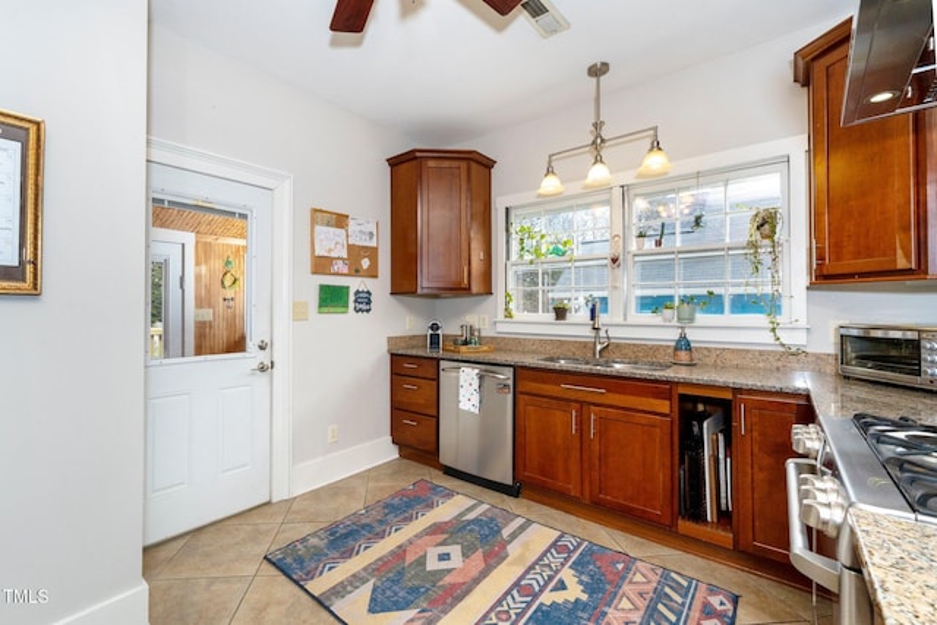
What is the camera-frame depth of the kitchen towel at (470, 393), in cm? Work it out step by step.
Edges: (469, 367), (469, 412)
Real size across the view ~ 31.4 cm
Size in pixels = 412 - 367 = 45 px
Focal length ~ 400 px
Depth = focal length * real size / size in pixels = 400 * 31.4 / 45 = 279.1 cm
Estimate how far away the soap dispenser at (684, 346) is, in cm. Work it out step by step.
Edges: (682, 326), (682, 365)
Real size across the view ~ 23.5 cm
Size in pixels = 365 - 326 = 39 px
Depth = focal length * real size / size in pixels = 400 * 23.5 / 39 = 241.0 cm
